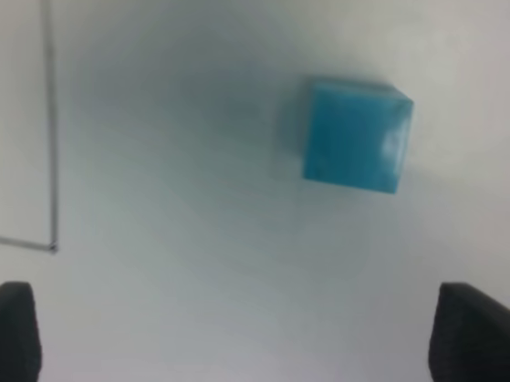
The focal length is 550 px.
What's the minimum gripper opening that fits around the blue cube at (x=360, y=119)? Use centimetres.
about 4.4 centimetres

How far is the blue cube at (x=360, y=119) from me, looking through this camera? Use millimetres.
about 258 millimetres

